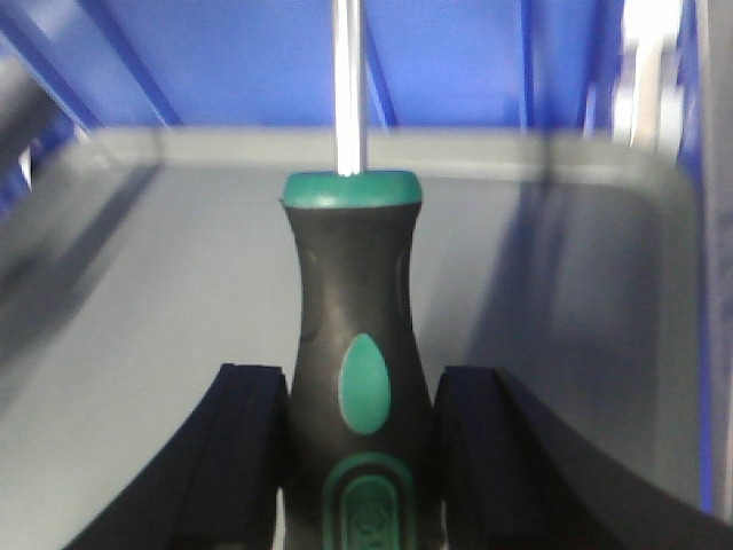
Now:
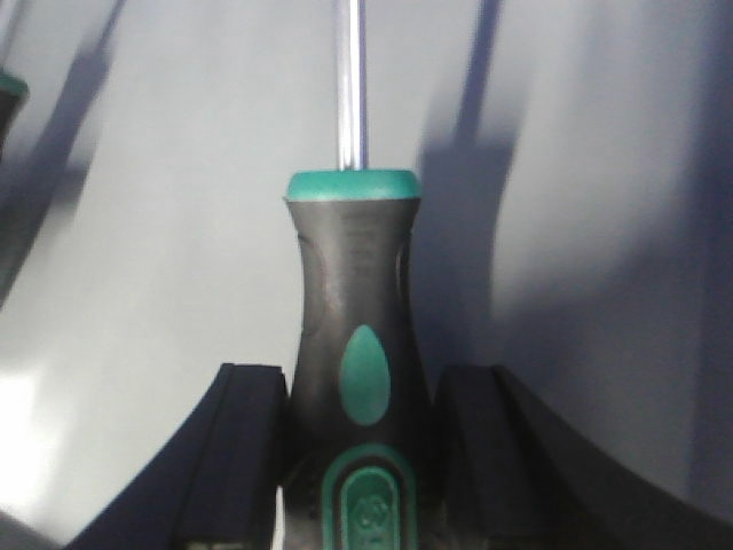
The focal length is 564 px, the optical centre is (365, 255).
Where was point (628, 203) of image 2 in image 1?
hidden
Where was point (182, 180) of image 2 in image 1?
[203, 361]
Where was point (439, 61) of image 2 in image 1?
hidden
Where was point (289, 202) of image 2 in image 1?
moved
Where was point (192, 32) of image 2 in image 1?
[226, 255]
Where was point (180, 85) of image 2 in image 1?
[211, 290]
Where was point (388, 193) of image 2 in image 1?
moved
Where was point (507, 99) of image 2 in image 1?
[445, 334]
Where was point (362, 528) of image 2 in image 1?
moved
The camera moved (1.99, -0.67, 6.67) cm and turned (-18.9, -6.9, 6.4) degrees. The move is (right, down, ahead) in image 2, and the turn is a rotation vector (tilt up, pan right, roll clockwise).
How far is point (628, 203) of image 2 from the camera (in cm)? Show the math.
Same point in image 1: hidden, so can't triangulate
Estimated depth ≈ 12.2 cm
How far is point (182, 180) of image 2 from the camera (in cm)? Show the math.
Same point in image 1: (203, 361)
Lens distortion: small
Without the rotation = (203, 361) rotated by (18.9, 6.9, -6.4) degrees = (278, 186)
Disparity in x = 278 - 182 = 96 px
Pixels from centre = 278 - 365 = -87 px
Depth = (focal length * move right - pixels from centre * move ahead) / disparity = (564 * 1.99 - (-87) * 6.67) / 96 = (1122.36 - (-580.29)) / 96 = 1702.65 / 96 = 17.7 cm
